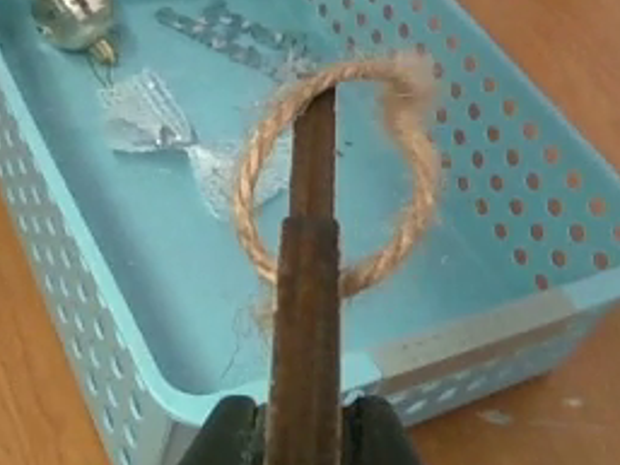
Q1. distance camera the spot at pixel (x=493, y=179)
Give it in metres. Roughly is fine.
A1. 0.42

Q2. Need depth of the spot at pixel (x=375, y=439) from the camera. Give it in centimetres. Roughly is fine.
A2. 8

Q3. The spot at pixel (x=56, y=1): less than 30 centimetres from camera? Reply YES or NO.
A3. NO

